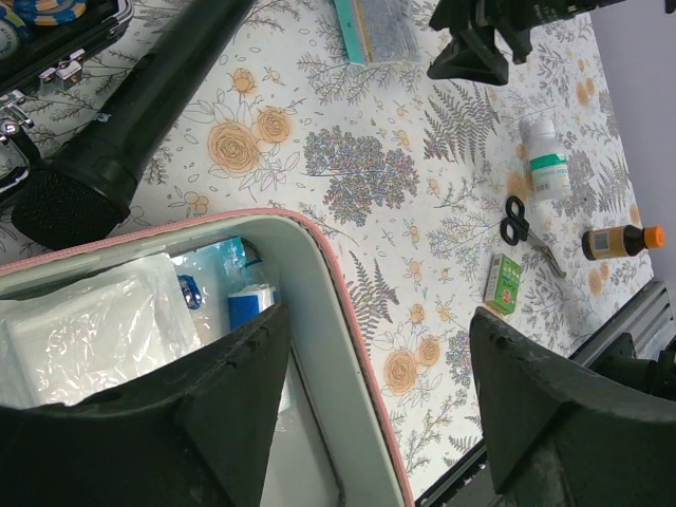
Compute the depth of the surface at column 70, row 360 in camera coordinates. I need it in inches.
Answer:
Depth: 9.3 inches.
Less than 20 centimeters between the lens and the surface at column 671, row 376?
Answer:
nope
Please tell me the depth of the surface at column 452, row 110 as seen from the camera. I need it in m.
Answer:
It's about 0.501 meters away.
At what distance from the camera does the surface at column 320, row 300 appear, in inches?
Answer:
The camera is 11.5 inches from the surface at column 320, row 300.
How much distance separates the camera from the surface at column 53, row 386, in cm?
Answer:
Roughly 23.1 centimeters.
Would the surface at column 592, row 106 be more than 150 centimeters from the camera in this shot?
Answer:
nope
